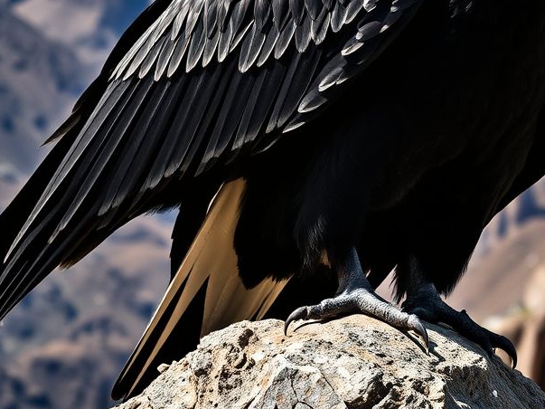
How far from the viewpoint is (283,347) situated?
27.3 ft

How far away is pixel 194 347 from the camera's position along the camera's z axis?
31.8ft

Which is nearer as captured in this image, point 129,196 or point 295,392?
point 295,392

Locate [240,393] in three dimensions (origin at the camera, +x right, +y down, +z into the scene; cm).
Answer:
(-14, 81, 824)

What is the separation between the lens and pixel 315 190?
937 centimetres

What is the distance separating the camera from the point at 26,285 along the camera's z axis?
9.64 metres

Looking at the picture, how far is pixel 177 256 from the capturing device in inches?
399

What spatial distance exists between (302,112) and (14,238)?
1.66 metres

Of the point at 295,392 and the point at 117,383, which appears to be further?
the point at 117,383

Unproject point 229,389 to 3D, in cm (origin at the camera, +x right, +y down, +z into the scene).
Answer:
(-19, 80, 832)

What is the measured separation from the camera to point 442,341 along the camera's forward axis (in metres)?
8.91

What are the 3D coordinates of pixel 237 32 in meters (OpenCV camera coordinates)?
(-0.18, -0.88, 9.72)

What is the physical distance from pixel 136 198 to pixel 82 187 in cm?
28

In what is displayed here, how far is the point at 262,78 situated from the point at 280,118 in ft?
0.78

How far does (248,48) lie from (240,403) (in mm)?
2204

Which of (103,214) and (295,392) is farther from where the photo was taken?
(103,214)

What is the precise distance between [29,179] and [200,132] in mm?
1078

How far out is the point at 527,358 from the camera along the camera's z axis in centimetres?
5457

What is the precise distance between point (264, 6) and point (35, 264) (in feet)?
5.74

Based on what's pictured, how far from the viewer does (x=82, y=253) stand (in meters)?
9.62

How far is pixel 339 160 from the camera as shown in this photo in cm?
931
